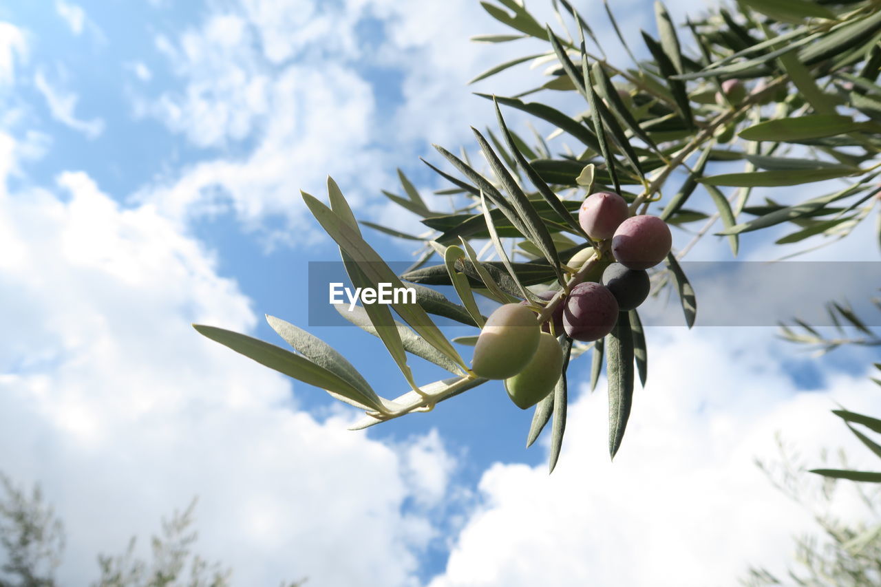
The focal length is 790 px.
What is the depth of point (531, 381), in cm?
20.7
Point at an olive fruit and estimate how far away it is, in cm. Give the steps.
Pixel: (537, 374)
Edge pixels: (517, 407), (557, 342)
Size in the image = √((557 - 517)² + (407 - 342)²) = 76 px
Physical size ≈ 2.0 cm
Depth = focal length · physical size / size in the image = 790 · 2.0 / 76 = 20.8 cm
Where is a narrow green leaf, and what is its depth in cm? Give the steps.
Pixel: (288, 365)
Edge pixels: (193, 324), (383, 407)
Size in the image = √((383 - 193)² + (407 - 324)²) = 207 px
Physical size ≈ 5.4 cm
Depth = focal length · physical size / size in the image = 790 · 5.4 / 207 = 20.6 cm
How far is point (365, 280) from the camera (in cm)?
21.9
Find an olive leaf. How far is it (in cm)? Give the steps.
Pixel: (619, 380)
Edge pixels: (614, 457), (623, 312)
Size in the image = √((623 - 614)² + (457 - 312)²) = 145 px
Physical size ≈ 4.8 cm
Depth = focal length · physical size / size in the image = 790 · 4.8 / 145 = 26.2 cm
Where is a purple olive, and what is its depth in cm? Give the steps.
Pixel: (641, 241)
Edge pixels: (612, 253), (669, 231)
Size in the image = √((669 - 612)² + (253 - 231)²) = 61 px
Physical size ≈ 1.8 cm
Depth = focal length · physical size / size in the image = 790 · 1.8 / 61 = 23.3 cm
